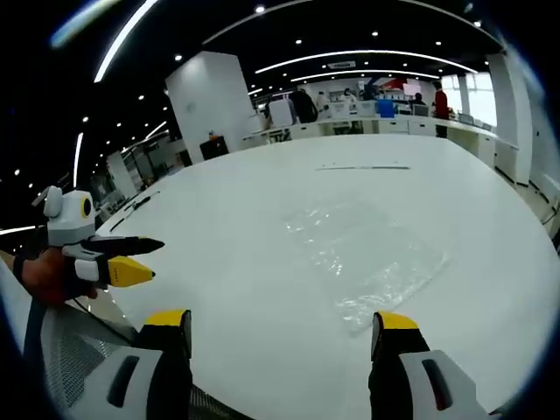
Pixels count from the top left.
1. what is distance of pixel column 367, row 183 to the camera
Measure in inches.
15.6 inches
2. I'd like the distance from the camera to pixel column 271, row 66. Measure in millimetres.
3658 millimetres
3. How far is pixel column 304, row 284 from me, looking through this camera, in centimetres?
21.9 centimetres
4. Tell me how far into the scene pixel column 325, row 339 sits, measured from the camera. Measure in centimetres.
15.3 centimetres
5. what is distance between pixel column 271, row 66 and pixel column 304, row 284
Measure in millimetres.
5531 millimetres
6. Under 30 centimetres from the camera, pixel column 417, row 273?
yep
